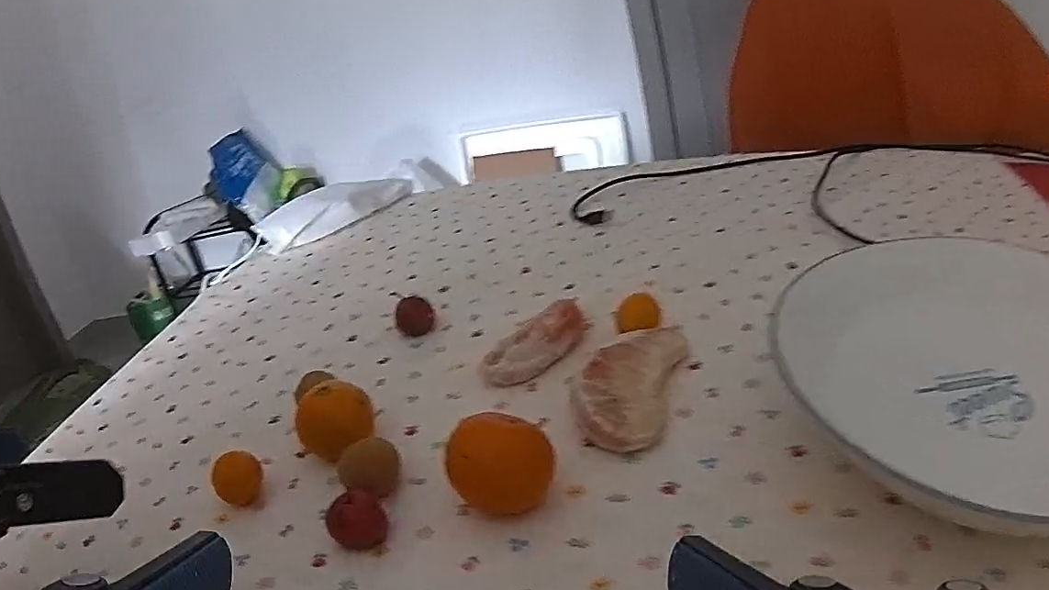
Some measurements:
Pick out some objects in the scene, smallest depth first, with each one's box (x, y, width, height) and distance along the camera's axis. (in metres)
orange fruit: [445, 412, 110, 104], 0.250 m
small brown fruit: [338, 437, 63, 61], 0.285 m
peeled pomelo segment: [571, 328, 118, 126], 0.285 m
orange fruit: [211, 451, 52, 56], 0.304 m
orange fruit: [296, 380, 78, 83], 0.311 m
peeled pomelo segment: [480, 300, 107, 87], 0.340 m
orange fruit: [616, 292, 46, 42], 0.342 m
small brown fruit: [396, 296, 40, 42], 0.410 m
white plastic bag: [255, 179, 159, 75], 0.629 m

